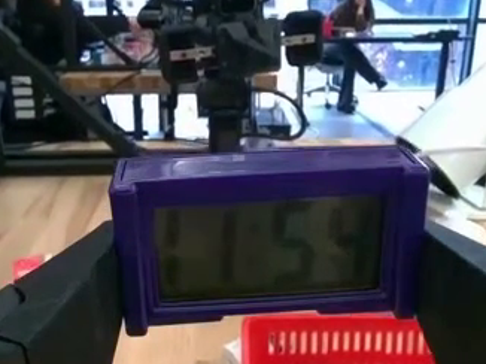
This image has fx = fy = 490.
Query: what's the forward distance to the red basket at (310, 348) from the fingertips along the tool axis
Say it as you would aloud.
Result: Six inches.
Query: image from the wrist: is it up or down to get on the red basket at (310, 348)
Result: Down.
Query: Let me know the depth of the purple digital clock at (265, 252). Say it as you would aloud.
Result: Four inches.
